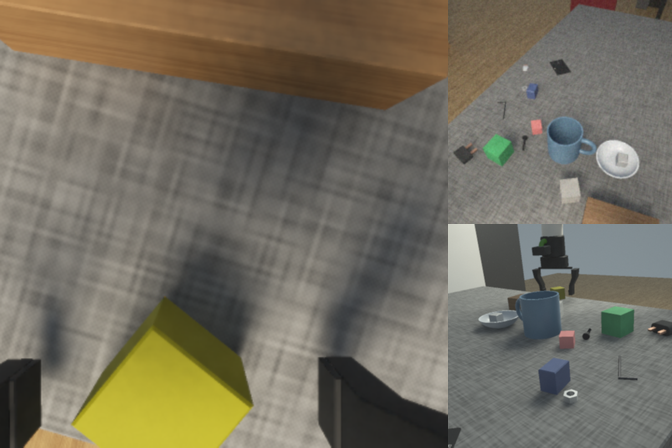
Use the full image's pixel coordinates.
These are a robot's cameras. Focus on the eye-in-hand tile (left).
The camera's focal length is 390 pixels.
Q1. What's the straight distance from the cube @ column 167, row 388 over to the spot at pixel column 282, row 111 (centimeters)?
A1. 9.9 cm

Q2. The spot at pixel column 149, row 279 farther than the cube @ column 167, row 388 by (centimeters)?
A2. 3.4 cm

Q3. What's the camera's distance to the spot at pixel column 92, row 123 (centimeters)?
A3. 13.6 cm

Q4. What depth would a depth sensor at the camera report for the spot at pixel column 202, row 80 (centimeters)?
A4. 13.7 cm

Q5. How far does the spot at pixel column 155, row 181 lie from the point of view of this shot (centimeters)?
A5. 13.8 cm

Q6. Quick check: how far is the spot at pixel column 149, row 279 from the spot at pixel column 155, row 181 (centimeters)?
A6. 3.6 cm

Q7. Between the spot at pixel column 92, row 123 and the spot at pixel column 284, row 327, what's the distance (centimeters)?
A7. 10.1 cm

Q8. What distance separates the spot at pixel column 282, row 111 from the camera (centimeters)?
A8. 14.0 cm

